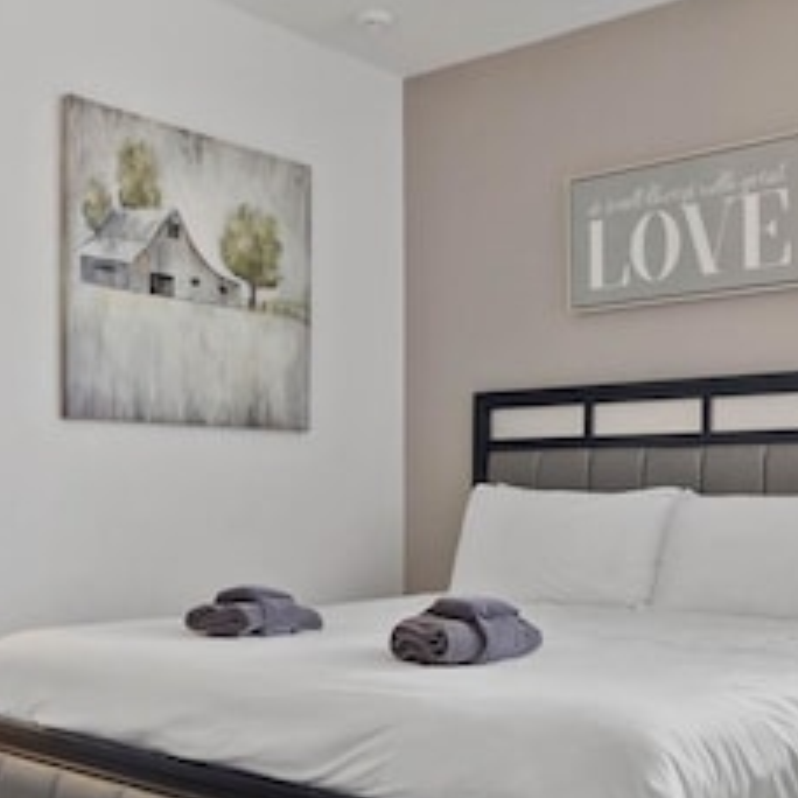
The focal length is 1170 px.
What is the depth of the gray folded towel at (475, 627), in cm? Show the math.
Endpoints: (390, 632), (542, 632)
True size: about 32.3 cm
Size in the image = 542 - 390 = 152 px
Depth = focal length * true size / size in the image = 1170 * 32.3 / 152 = 248.6 cm
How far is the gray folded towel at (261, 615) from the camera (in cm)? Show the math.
Endpoints: (183, 618), (322, 617)
True size: about 34.7 cm
Size in the image = sqrt((322 - 183)^2 + (618 - 617)^2) = 139 px
Depth = focal length * true size / size in the image = 1170 * 34.7 / 139 = 292.1 cm
